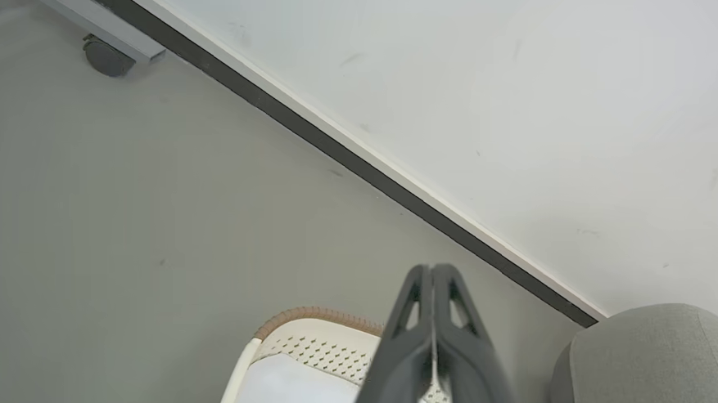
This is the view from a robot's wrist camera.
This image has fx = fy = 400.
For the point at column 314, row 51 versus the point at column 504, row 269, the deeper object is the point at column 504, row 269.
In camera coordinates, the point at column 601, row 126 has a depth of 63 cm.
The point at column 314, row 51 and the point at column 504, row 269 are 59 cm apart.
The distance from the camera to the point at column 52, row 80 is 64 cm.
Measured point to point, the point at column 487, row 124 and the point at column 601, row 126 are 19 cm apart.
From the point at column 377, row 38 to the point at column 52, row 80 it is 47 cm.
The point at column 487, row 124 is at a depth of 70 cm.
